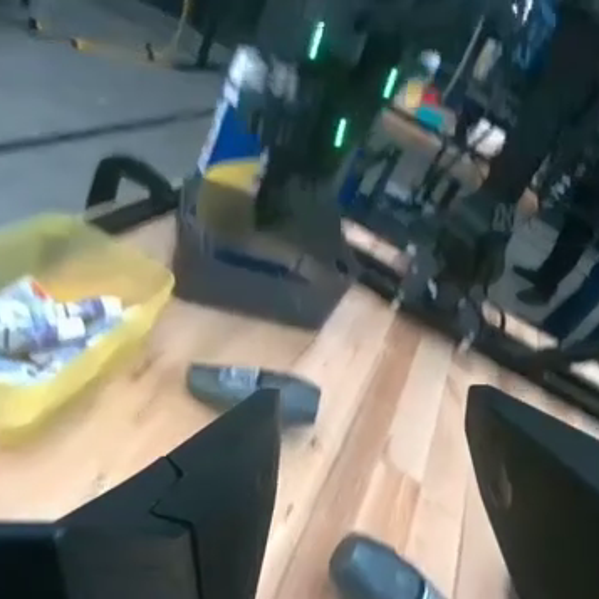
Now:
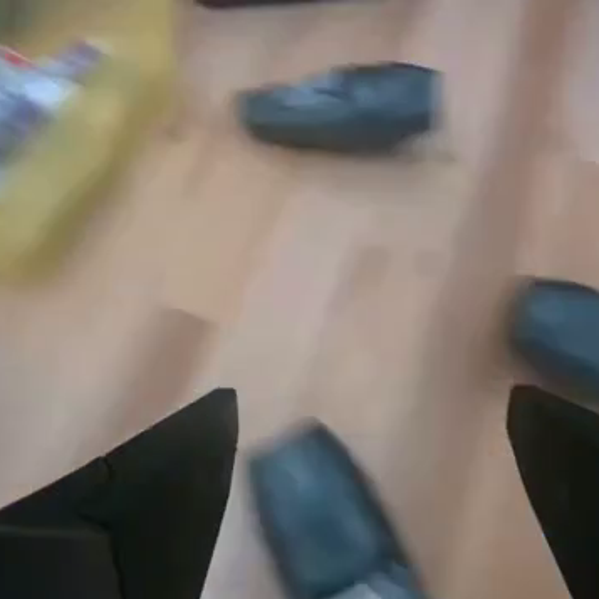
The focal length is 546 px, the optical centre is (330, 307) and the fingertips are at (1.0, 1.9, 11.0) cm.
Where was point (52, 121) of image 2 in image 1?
[68, 347]
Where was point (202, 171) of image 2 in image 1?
[148, 408]
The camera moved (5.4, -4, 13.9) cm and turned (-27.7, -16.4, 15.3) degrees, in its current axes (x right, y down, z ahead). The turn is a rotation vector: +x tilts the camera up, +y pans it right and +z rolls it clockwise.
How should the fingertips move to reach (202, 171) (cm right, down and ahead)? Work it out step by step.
In image 1: (148, 408)
Lens distortion: small
With the camera's turn undone = (148, 408) rotated by (27.7, 16.4, -15.3) degrees = (307, 164)
Shift in x = 307 - 202 = 105 px
Pixels from centre = 307 - 330 = -23 px
Depth = (focal length * move right - pixels from centre * move ahead) / shift = (546 * 5.4 - (-23) * 13.9) / 105 = (2948.4 - (-319.7)) / 105 = 3268.1 / 105 = 31.1 cm
Right of the camera = (x - centre x) * depth / focal length = (202 - 330) * 31.1 / 546 = -7.3 cm
Down from the camera = (y - centre y) * depth / focal length = (171 - 307) * 31.1 / 546 = -7.7 cm
From the fingertips = (right, down, depth) - fingertips = (-7.3, -7.7, 31.1) - (1.0, 1.9, 11.0) = (-8.3, -9.6, 20.1) cm
Between the fingers? no
